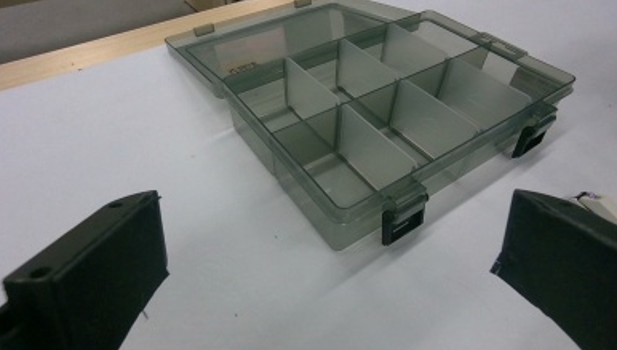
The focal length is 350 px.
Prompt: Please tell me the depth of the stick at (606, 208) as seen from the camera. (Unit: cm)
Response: 19.4

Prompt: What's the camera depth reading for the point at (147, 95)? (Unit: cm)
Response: 28.6

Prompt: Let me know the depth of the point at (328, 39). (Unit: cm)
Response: 35.0

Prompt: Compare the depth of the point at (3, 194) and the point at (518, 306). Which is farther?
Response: point at (3, 194)

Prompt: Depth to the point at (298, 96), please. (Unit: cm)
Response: 25.0

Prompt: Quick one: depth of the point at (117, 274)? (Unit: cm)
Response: 6.4

